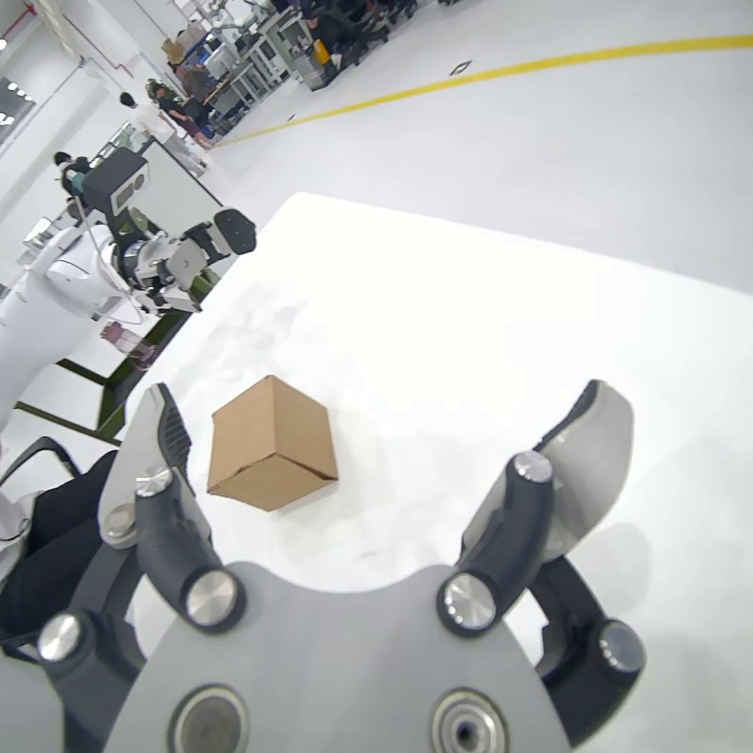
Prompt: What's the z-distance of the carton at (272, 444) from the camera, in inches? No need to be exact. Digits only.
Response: 10

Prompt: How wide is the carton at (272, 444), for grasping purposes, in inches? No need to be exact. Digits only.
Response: 4

